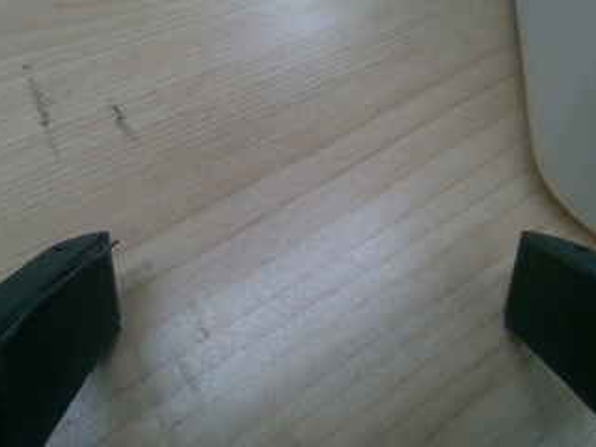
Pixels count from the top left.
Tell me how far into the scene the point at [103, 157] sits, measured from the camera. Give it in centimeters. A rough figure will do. 11
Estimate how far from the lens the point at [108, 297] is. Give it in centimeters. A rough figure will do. 8
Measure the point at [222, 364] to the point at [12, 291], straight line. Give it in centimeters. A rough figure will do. 5
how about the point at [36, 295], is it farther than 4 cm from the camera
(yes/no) Yes.
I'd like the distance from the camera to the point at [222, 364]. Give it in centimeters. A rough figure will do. 9
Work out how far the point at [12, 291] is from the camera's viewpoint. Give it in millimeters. 58
